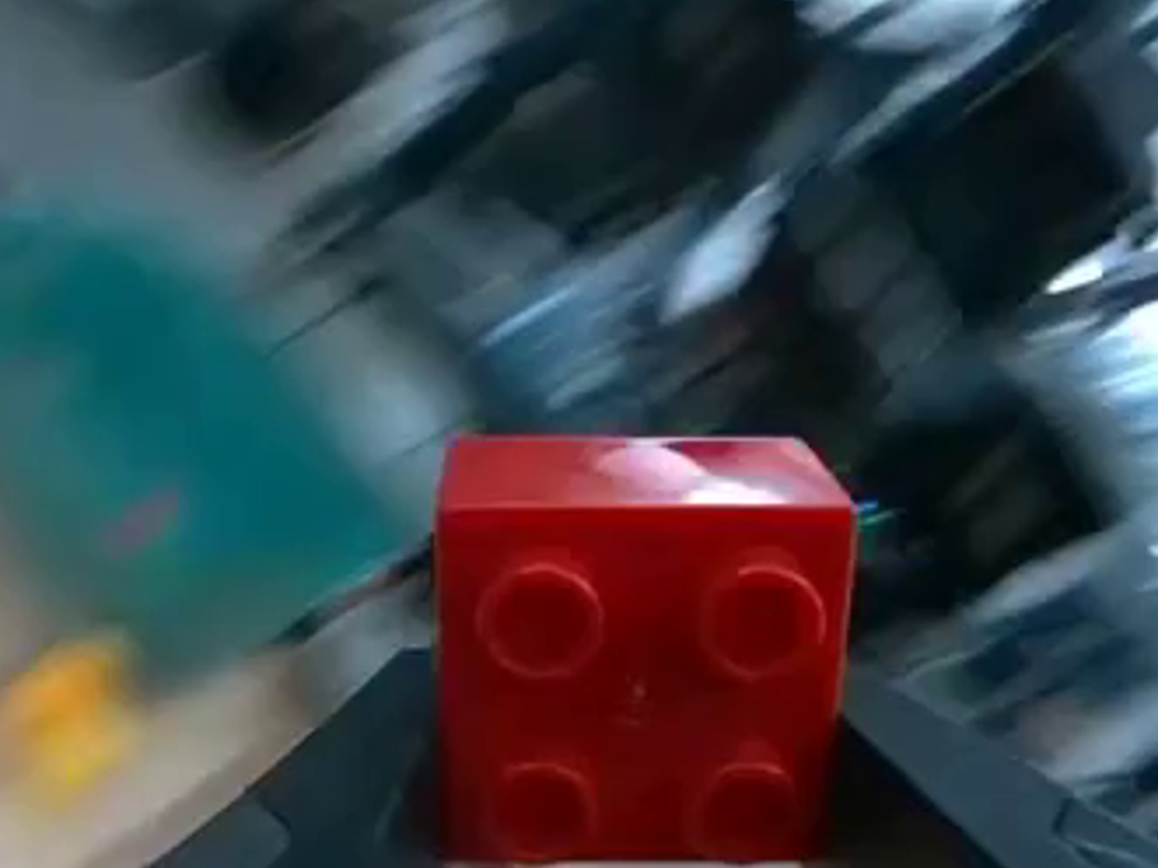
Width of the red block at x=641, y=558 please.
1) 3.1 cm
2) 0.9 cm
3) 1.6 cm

1

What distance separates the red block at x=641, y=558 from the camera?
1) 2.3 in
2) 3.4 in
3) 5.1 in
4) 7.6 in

2

